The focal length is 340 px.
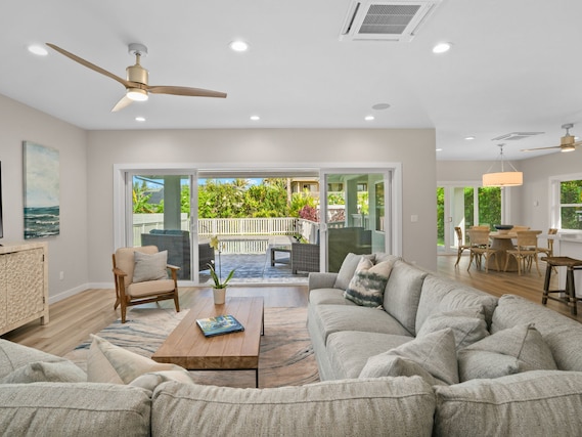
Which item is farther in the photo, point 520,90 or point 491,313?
point 520,90

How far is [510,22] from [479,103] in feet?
6.78

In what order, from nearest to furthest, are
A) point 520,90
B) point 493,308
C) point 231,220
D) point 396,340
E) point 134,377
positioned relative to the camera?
point 134,377 < point 493,308 < point 396,340 < point 520,90 < point 231,220

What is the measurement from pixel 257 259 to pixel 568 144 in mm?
6832

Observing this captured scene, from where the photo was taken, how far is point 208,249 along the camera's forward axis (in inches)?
237

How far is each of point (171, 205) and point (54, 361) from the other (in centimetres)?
485

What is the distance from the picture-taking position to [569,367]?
119cm

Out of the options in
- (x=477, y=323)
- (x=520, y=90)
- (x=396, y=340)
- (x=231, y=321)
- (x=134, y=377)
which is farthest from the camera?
(x=520, y=90)

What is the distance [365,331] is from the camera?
2.28 meters

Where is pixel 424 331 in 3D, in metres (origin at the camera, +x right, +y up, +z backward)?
(0.64, -0.54, -1.63)

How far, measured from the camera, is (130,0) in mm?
2236

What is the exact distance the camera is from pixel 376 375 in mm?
1024

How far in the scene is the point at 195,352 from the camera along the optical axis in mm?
2068

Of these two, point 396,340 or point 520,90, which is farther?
point 520,90

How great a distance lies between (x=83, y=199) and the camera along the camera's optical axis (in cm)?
537

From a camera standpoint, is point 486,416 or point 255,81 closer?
point 486,416

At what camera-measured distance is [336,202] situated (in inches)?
223

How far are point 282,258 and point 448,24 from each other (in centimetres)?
667

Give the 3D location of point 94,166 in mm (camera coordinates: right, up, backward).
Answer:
(-3190, 847, -5475)

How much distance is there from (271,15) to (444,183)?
26.6 ft

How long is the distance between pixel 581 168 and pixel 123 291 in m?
9.19

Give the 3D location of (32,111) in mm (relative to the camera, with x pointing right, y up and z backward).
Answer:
(-3355, 1392, -4364)

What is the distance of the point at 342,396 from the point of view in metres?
0.79
